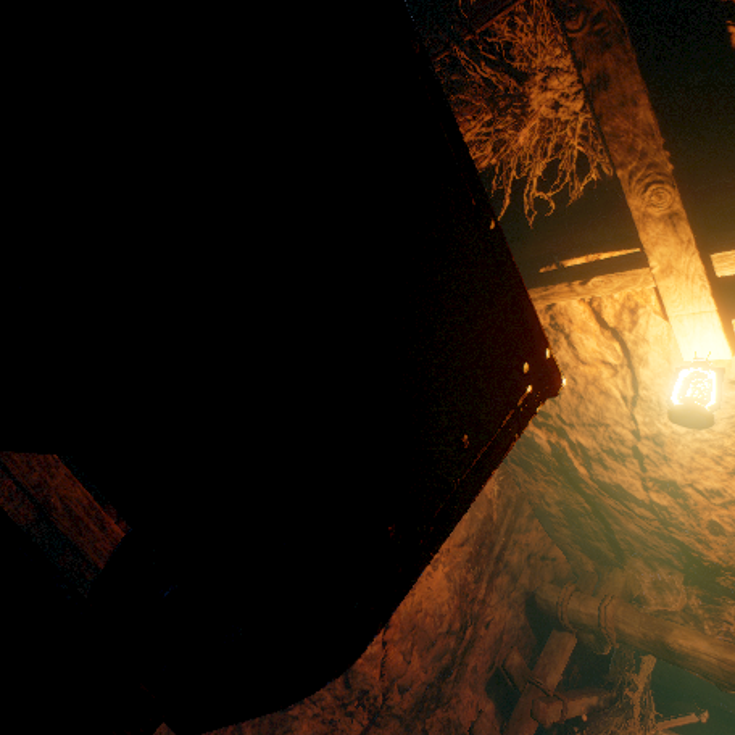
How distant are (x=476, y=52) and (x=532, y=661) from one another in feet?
21.4

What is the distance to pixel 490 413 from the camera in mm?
986

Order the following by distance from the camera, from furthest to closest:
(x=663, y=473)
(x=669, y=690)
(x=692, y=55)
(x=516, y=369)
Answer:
1. (x=669, y=690)
2. (x=663, y=473)
3. (x=692, y=55)
4. (x=516, y=369)

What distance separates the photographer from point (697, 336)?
3338 millimetres

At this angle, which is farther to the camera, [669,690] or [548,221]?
[669,690]

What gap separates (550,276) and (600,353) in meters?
0.95

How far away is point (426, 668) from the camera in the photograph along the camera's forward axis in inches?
206

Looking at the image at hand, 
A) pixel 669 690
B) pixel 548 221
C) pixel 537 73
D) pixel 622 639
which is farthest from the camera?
pixel 669 690

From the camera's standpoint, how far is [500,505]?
6199 millimetres

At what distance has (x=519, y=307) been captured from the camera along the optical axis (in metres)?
1.05

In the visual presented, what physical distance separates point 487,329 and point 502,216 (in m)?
3.58

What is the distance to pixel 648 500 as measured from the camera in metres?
4.93

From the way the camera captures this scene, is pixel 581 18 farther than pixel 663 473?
No

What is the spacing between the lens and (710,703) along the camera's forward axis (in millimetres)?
6478

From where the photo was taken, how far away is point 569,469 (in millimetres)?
5489

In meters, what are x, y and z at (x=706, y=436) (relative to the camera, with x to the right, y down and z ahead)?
(2.68, 0.54, 4.19)

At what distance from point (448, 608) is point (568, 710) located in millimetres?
1536

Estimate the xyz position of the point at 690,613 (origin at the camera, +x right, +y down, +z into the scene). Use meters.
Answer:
(3.54, 2.69, 5.82)

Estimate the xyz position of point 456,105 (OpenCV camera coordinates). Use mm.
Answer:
(621, -1820, 3569)

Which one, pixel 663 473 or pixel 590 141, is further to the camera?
pixel 663 473

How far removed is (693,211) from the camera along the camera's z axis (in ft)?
9.89

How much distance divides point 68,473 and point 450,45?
11.6ft

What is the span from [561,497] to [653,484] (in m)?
1.34
